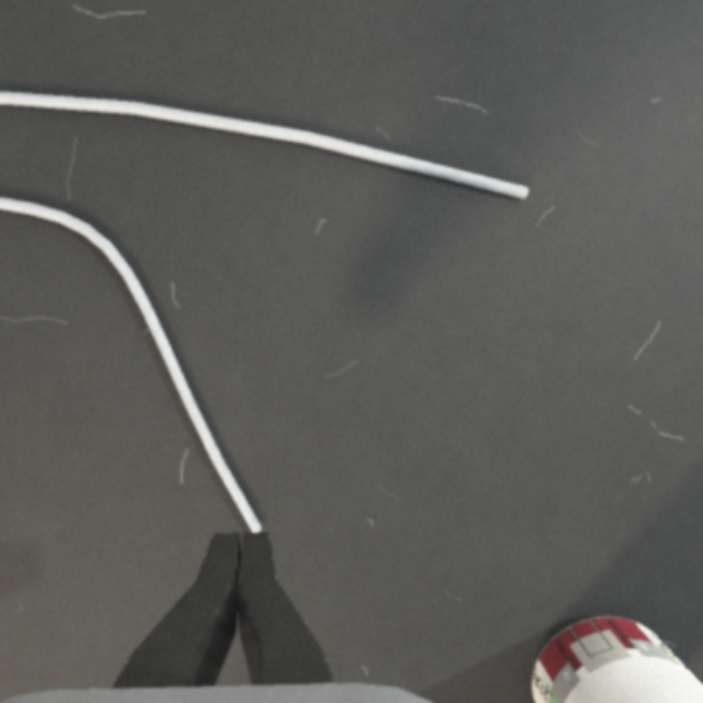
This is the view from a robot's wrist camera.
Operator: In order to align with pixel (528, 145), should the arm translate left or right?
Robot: Right
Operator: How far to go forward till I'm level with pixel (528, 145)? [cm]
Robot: 6.3 cm
